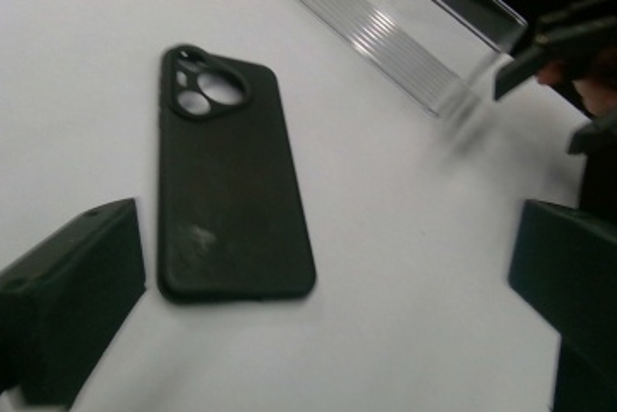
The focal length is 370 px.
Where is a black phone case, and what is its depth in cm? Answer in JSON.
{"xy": [233, 248], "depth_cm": 18.0}
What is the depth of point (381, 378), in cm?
18.4
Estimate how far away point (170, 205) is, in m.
0.180
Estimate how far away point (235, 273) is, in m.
0.174
